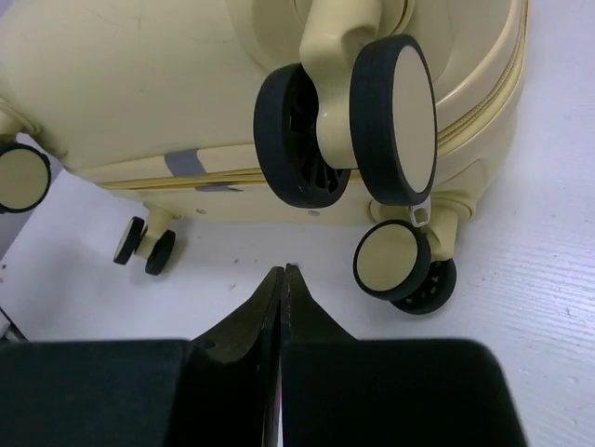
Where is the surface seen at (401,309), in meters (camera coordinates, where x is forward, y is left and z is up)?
(0.259, -0.072, -0.059)

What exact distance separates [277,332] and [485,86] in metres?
0.15

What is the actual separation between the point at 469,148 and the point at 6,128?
31.9cm

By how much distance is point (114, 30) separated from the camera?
0.584 feet

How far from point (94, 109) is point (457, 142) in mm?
212

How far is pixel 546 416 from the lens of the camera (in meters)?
0.21

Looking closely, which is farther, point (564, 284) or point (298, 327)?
point (564, 284)

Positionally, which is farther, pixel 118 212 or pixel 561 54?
pixel 118 212

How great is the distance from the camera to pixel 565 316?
0.22 meters

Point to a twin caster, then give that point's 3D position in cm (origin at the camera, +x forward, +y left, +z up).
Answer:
(353, 121), at (10.2, -1.5, 2.9)

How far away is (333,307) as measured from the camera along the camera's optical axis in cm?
29.9

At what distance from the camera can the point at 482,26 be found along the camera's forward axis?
147 mm

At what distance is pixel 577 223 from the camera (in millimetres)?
240

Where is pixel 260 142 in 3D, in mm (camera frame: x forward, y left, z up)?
(122, 13, 27)

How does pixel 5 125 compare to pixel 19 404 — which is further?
pixel 5 125

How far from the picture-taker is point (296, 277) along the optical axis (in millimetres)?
126

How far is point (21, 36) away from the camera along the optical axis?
0.22 metres

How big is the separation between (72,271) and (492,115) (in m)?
0.56

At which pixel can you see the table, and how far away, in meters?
(539, 279), 0.236 meters
